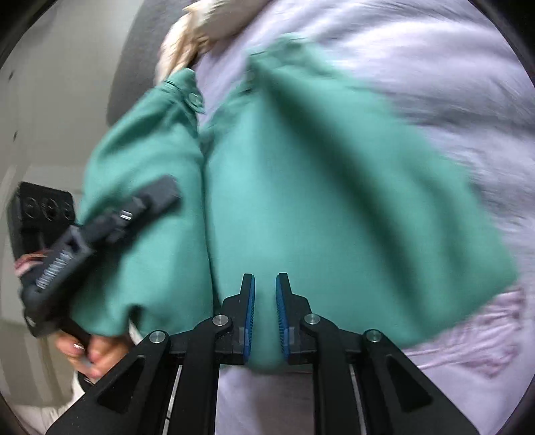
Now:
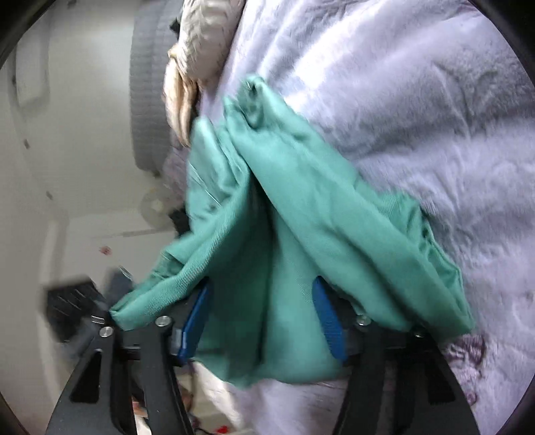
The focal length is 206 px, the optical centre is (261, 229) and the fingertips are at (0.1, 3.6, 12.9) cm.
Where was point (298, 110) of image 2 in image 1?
[351, 72]
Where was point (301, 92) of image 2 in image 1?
[354, 58]
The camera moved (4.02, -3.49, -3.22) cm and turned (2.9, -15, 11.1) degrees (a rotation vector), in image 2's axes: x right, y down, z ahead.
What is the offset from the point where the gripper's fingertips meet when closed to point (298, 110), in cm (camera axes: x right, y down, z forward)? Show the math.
Match in image 1: (351, 72)
Lens distortion: too large to triangulate
Depth by eye ≈ 12.3 cm
Right of the camera ≈ 2.6 cm
Down from the camera ≈ -8.1 cm
Offset = (right, down, depth) - fingertips = (2.6, -8.1, 12.3) - (0.1, 3.6, 12.9) = (2.5, -11.7, -0.6) cm
Is that point where the fingertips would close? no
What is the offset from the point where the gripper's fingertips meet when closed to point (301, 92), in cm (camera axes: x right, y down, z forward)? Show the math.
Match in image 1: (354, 58)
Lens distortion: too large to triangulate
Depth by eye ≈ 11.7 cm
Right of the camera ≈ 2.7 cm
Down from the camera ≈ -9.4 cm
Offset = (right, down, depth) - fingertips = (2.7, -9.4, 11.7) - (0.1, 3.6, 12.9) = (2.6, -13.0, -1.2) cm
Is that point where the fingertips would close? no
